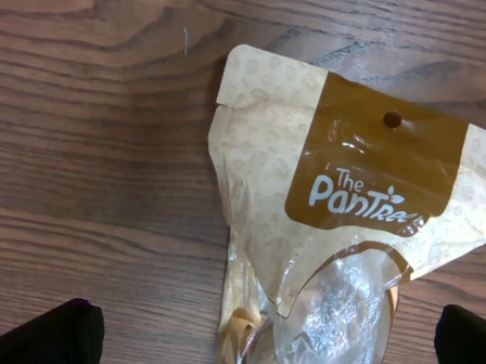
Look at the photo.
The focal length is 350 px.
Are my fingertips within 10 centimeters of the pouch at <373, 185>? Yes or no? yes
